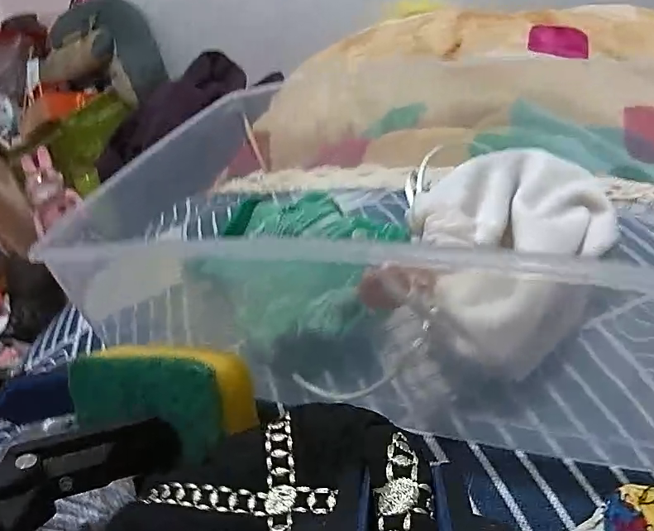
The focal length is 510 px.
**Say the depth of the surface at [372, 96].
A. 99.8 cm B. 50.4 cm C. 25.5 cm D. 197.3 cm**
C

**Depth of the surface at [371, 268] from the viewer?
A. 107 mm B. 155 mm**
A

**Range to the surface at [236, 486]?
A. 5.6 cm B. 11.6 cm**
B

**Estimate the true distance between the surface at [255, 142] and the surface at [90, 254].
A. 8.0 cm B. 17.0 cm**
B

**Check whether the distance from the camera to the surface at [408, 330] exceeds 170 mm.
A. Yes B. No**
B

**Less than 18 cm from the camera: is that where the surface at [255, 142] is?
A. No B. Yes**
A

